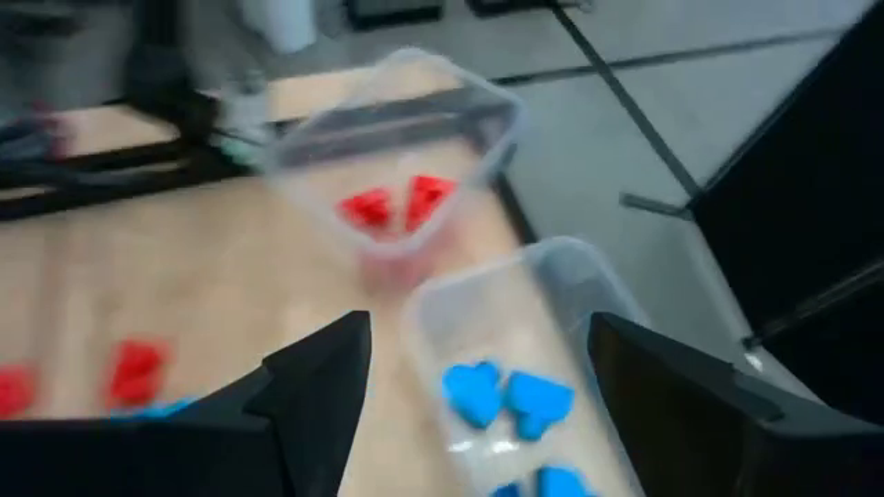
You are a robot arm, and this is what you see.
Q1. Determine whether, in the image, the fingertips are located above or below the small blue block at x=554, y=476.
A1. Above

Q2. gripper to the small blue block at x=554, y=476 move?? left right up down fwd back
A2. Right 8.7 centimeters, down 27.6 centimeters and forward 20.5 centimeters

